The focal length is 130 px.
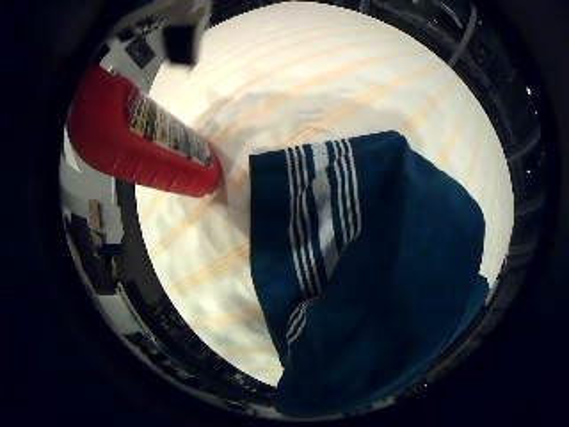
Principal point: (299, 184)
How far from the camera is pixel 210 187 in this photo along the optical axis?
121 mm

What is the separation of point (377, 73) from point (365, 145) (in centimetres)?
16.3

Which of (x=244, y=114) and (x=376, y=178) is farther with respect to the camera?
(x=244, y=114)

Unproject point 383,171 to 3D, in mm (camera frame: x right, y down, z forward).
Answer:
(73, -5, 110)

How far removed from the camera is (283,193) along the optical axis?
12.1 cm

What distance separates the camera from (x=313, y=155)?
12.9 cm

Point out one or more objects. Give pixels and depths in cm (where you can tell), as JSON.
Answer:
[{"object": "round white table", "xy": [356, 80], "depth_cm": 16.4}, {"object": "red spray bottle", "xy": [134, 141]}, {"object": "cloth", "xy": [374, 267]}]

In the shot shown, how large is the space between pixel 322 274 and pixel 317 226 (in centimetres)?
4.6

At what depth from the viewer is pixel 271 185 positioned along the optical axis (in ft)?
0.406

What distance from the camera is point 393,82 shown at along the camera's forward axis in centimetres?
16.5

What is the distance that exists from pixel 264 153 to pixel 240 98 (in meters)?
0.106

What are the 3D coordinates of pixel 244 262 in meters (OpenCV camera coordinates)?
(-0.058, 0.086, 0.114)

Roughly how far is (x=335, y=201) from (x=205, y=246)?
149 millimetres

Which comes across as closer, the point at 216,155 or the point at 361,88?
the point at 216,155

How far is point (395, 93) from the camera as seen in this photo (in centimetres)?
15.8

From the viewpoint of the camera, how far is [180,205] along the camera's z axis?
13.2 cm

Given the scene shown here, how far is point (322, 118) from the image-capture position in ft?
0.485

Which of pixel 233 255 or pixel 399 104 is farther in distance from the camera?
pixel 399 104
